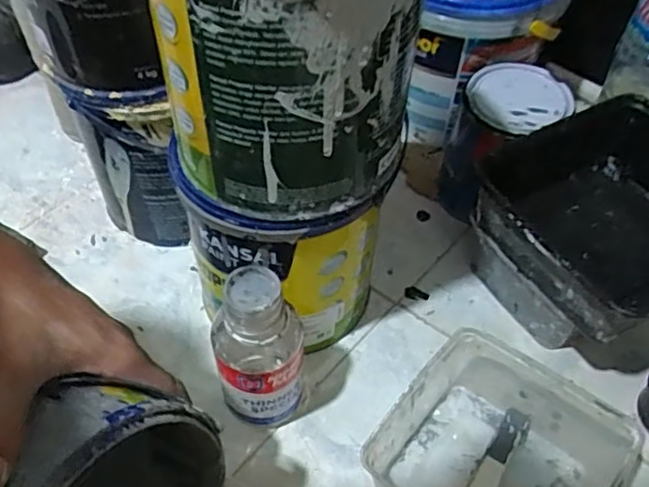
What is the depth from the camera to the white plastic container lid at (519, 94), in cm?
62.2
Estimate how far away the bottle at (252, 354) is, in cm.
51.6
